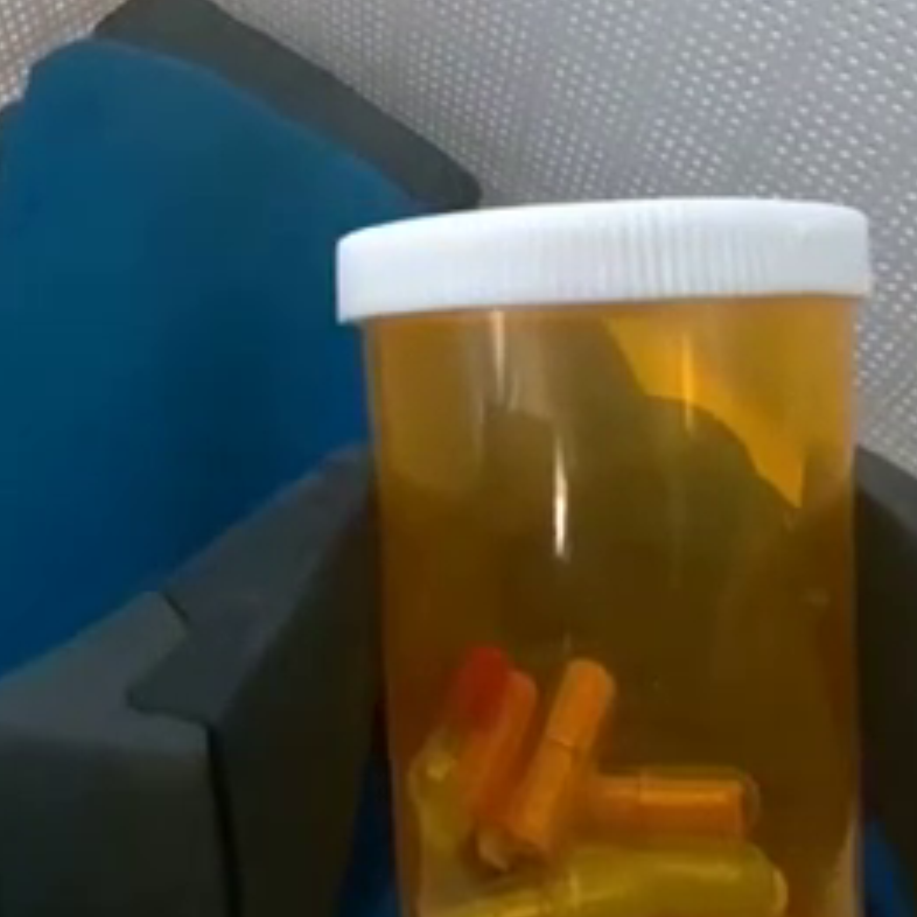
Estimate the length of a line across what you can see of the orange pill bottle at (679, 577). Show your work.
Physical size ≈ 3.7 cm
Endpoints: (383, 577), (852, 577)
Apparent size = 852 - 383 = 469 px
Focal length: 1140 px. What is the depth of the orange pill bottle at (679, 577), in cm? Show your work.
Depth = focal length × physical size / apparent size = 1140 × 3.7 / 469 = 9.0 cm
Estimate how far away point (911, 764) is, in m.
0.083
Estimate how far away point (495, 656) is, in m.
0.084
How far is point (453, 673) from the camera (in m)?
0.085
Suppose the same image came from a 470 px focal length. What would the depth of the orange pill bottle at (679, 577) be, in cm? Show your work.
Depth = focal length × physical size / apparent size = 470 × 3.7 / 469 = 3.7 cm
